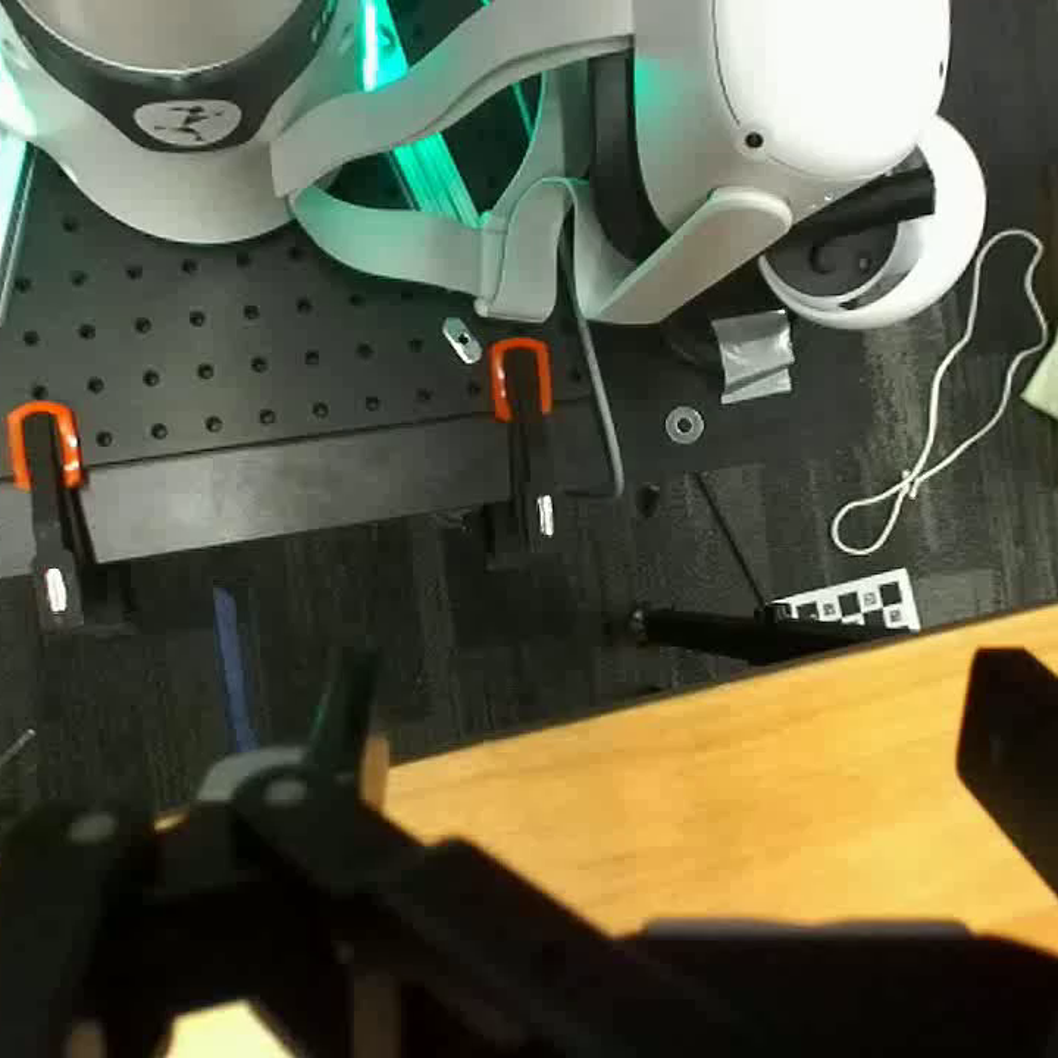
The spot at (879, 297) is 8.2 centimetres above the table.
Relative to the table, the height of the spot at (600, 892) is 0.0 centimetres.
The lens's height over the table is 49.5 centimetres.
